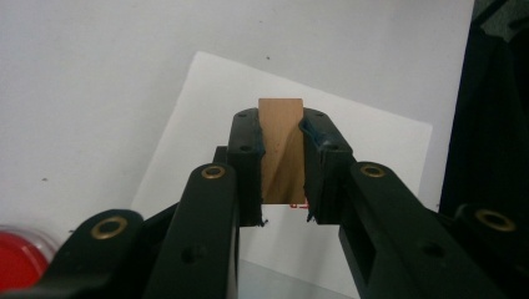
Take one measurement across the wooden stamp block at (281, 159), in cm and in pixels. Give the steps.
Real size ~ 4.0 cm
Opposite edges: (280, 98), (283, 203)
Apparent size = sqrt((283 - 280)**2 + (203 - 98)**2) = 105 px
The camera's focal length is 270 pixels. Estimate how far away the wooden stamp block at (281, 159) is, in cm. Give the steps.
Depth = focal length * real size / apparent size = 270 * 4.0 / 105 = 10.3 cm
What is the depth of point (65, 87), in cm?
16.2
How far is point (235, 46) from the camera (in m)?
0.169
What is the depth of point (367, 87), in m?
0.163
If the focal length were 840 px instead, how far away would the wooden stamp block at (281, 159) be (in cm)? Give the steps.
Depth = focal length * real size / apparent size = 840 * 4.0 / 105 = 32.0 cm
